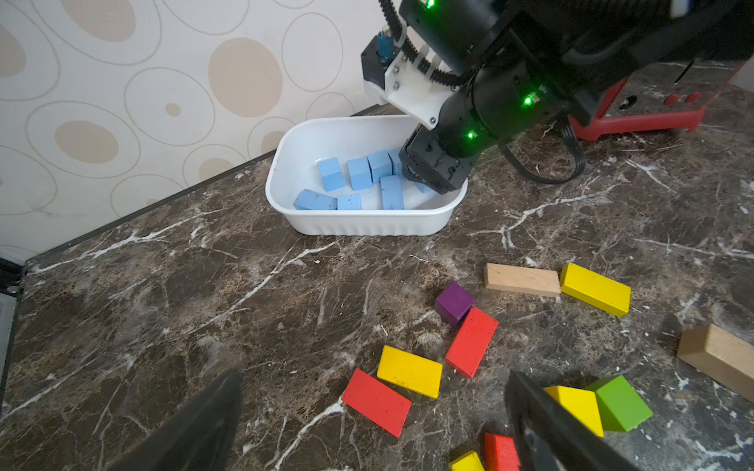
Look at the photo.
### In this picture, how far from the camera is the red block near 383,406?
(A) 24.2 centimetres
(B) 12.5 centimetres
(A)

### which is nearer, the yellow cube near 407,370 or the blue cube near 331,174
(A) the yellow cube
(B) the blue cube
(A)

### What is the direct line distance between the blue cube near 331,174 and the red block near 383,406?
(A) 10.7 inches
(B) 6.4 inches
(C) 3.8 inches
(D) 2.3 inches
(A)

